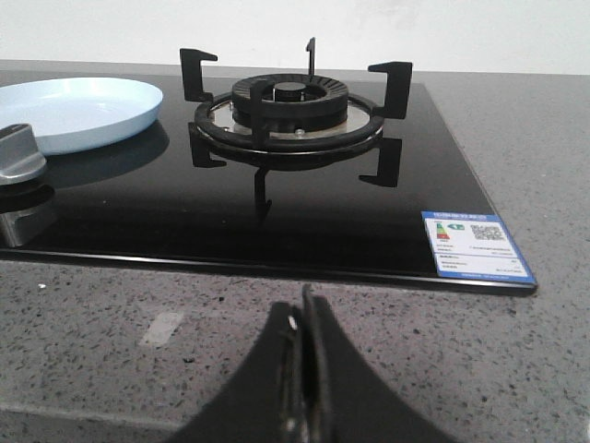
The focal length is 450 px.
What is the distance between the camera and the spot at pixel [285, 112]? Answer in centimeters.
It's 38.5 centimeters away.
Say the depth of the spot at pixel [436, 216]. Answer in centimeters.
The depth is 28.0 centimeters.
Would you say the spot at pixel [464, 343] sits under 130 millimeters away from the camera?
no
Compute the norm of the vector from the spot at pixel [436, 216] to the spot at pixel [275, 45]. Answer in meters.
Straight line: 0.480 meters.
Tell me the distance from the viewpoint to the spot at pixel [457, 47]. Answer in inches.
Its depth is about 25.6 inches.
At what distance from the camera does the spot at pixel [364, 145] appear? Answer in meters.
Estimated at 0.385 meters.
